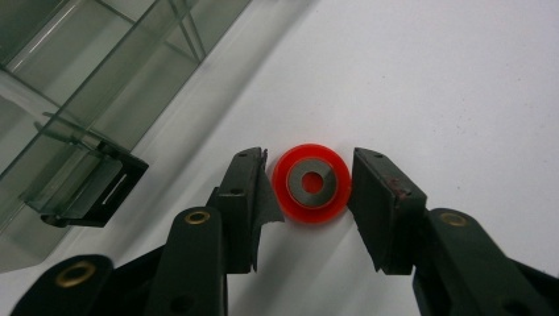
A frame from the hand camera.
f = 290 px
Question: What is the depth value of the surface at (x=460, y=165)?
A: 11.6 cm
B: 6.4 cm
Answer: A

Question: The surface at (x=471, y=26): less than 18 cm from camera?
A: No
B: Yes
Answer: B

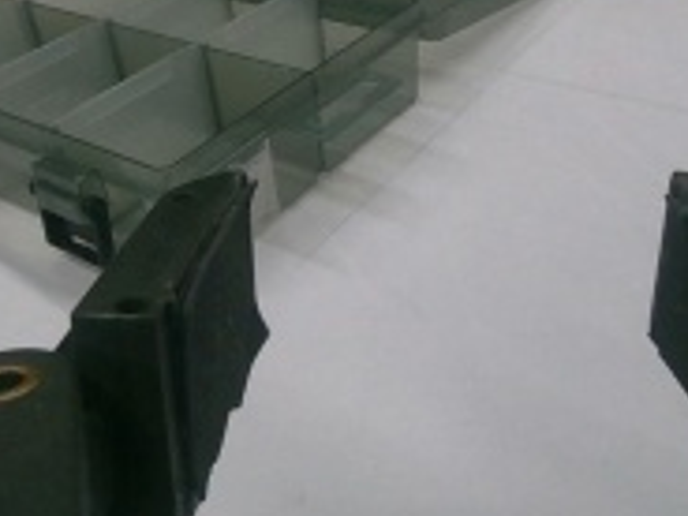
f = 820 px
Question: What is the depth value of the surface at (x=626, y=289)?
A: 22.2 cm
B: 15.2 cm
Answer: A

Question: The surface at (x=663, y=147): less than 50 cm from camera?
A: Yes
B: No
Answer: A

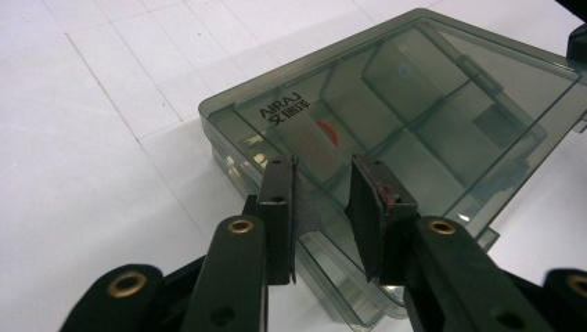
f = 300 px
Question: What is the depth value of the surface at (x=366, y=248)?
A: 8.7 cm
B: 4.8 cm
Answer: A

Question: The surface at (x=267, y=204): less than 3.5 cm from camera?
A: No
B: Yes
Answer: A

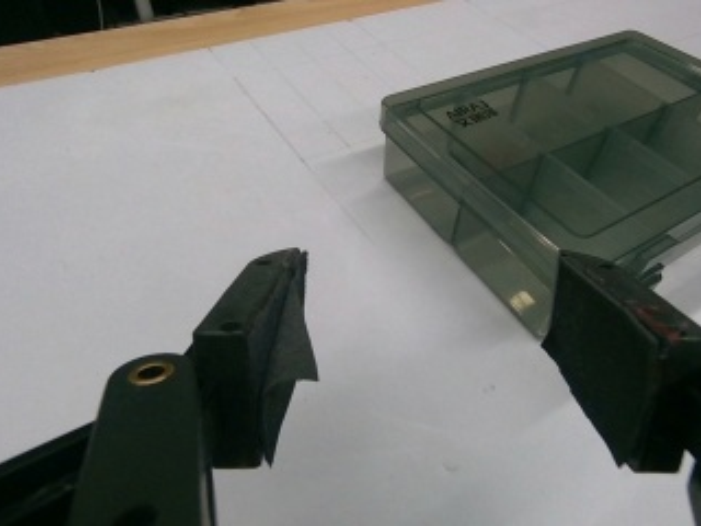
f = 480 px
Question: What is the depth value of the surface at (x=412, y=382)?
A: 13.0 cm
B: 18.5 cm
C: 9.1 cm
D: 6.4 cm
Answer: B

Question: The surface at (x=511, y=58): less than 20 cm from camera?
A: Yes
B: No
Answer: B

